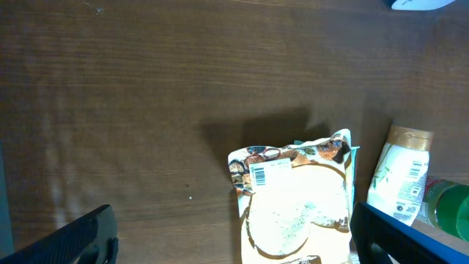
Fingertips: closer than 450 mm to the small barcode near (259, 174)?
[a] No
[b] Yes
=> [b]
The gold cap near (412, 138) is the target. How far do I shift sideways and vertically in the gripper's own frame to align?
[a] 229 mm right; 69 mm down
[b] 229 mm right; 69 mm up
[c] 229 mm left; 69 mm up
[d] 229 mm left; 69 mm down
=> [a]
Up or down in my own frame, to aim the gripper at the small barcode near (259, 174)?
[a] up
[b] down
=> [b]
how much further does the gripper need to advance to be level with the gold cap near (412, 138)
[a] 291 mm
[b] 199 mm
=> [b]
